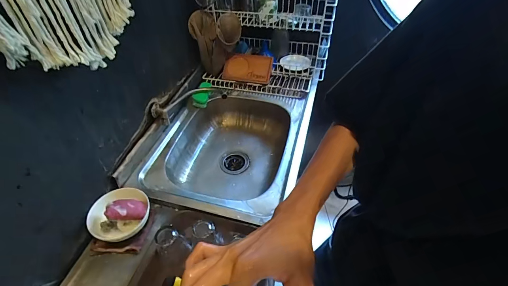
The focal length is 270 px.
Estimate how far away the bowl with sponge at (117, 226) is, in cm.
70.1
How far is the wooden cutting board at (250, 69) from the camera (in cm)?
115.4
